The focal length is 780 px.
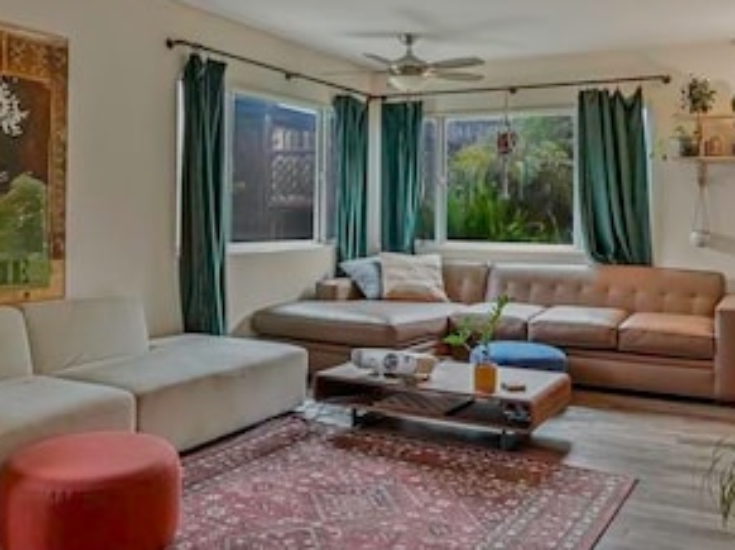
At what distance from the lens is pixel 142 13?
464 centimetres

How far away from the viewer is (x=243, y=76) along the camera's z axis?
18.1 feet

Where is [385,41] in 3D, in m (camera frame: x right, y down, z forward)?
(0.14, -1.80, 5.84)

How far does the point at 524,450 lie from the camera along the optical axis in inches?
159

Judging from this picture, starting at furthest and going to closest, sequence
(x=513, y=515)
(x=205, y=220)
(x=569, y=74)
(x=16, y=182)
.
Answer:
(x=569, y=74) → (x=205, y=220) → (x=16, y=182) → (x=513, y=515)

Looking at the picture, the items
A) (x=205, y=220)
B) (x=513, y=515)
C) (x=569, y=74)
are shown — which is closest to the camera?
(x=513, y=515)

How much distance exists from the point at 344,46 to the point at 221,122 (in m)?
1.46

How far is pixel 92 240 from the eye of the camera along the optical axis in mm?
4440

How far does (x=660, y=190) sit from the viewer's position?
5932mm

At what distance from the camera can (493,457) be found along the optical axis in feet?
12.9

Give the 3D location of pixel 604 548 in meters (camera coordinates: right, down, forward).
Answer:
(0.88, 1.01, 2.93)

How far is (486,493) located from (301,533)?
87 centimetres

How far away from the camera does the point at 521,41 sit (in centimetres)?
573

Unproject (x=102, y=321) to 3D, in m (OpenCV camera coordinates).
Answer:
(-1.42, 0.24, 4.24)

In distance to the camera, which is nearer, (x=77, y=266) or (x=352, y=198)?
(x=77, y=266)

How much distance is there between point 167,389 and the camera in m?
3.72

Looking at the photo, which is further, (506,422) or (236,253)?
(236,253)

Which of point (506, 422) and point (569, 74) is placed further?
point (569, 74)

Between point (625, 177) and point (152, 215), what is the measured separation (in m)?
3.49

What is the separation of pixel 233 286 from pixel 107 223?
1.25 meters

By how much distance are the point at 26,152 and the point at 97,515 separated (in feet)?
7.06

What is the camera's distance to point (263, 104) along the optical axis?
19.3 ft

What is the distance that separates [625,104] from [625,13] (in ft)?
3.54
